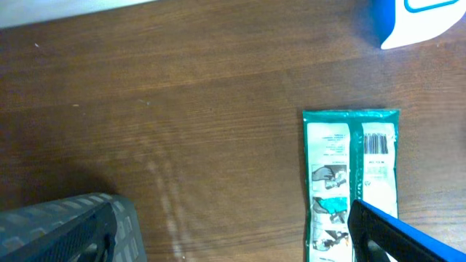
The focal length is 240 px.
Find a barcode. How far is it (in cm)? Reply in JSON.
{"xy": [374, 139], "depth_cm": 34.6}
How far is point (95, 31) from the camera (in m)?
0.402
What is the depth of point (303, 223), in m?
0.365
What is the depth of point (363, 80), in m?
0.366
